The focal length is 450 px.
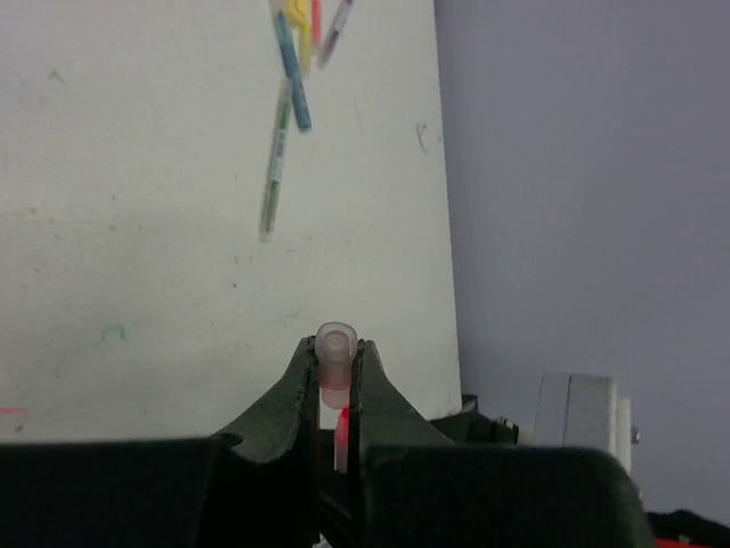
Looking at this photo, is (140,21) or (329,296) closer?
(140,21)

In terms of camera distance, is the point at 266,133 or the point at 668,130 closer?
the point at 266,133

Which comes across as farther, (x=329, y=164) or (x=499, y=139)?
(x=499, y=139)

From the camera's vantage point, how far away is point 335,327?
0.422 ft

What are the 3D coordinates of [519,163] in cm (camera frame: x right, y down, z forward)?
(24.0, -18.4, 72.0)

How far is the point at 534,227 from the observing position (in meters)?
0.714

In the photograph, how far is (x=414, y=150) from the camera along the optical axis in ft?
2.086

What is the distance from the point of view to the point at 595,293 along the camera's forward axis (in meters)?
0.675

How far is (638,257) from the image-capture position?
2.110ft

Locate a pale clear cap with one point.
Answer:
(335, 340)

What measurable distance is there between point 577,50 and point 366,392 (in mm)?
747

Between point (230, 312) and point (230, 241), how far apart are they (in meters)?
0.054

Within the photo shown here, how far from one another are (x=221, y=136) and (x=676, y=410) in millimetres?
690

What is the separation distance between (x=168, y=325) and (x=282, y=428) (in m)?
0.244

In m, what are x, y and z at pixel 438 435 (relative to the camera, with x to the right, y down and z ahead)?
(0.012, 0.028, 0.078)

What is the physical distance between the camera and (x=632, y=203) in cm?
64.3

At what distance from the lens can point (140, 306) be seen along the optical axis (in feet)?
0.910

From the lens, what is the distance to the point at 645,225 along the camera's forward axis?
63.7 cm
